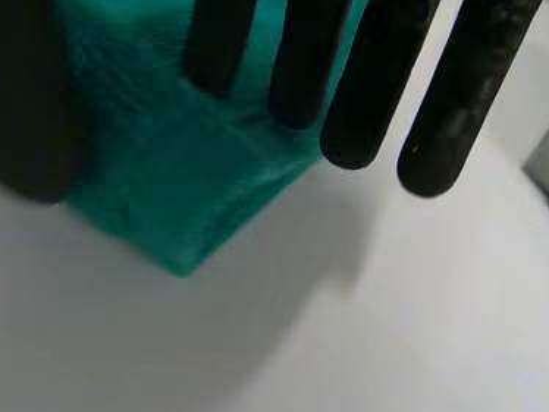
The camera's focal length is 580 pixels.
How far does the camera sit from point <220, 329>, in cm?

13.7 cm.

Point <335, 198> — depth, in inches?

7.3 in.

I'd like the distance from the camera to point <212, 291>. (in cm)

14.1 cm.

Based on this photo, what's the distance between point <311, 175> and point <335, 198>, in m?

0.011 m.

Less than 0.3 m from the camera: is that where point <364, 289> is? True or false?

True.

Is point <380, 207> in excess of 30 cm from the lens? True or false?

False.

